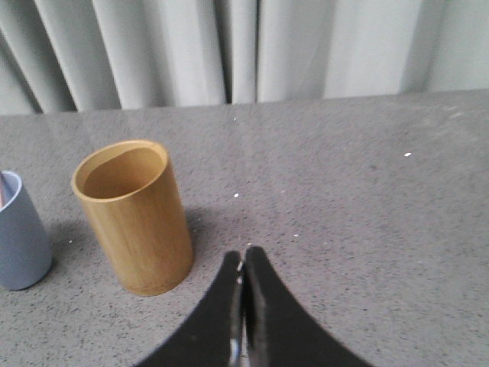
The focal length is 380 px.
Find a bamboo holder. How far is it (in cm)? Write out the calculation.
Pixel: (123, 183)
Edge pixels: (107, 146), (177, 284)
Apparent size = √((177 - 107)² + (284 - 146)²) = 155 px
Real size ≈ 14.7 cm
Depth = focal length · real size / apparent size = 380 · 14.7 / 155 = 36.0 cm
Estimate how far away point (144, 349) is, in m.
0.325
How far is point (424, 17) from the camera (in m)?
0.556
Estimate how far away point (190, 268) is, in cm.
38.7
